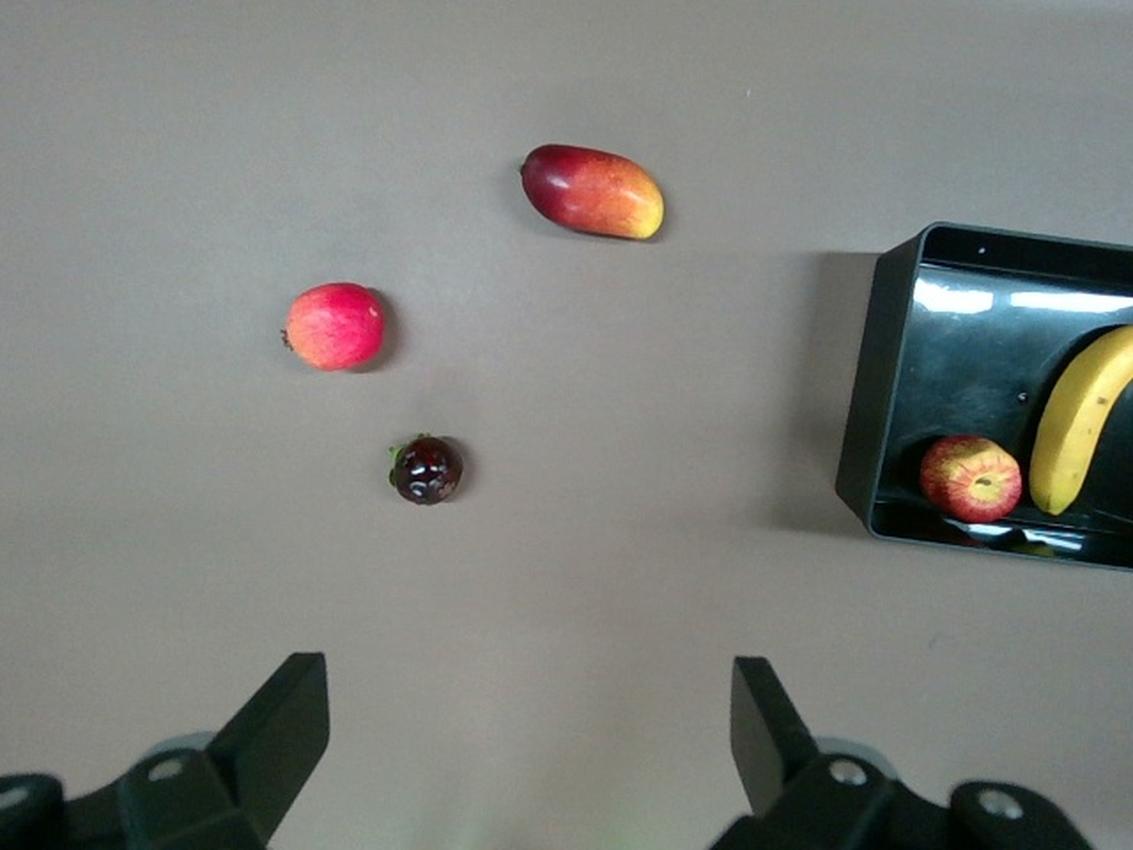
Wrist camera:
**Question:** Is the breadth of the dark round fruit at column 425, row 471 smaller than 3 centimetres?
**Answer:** No.

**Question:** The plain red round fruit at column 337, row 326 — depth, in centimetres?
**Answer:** About 56.1 centimetres.

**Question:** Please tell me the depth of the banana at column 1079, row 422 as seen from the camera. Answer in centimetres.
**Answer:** About 57.4 centimetres.

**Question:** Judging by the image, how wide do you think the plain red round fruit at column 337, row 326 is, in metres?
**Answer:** About 0.080 metres.

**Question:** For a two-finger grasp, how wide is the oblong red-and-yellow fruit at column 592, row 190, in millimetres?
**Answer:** About 66 millimetres.

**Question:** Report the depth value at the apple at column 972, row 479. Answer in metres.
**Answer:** About 0.557 metres.

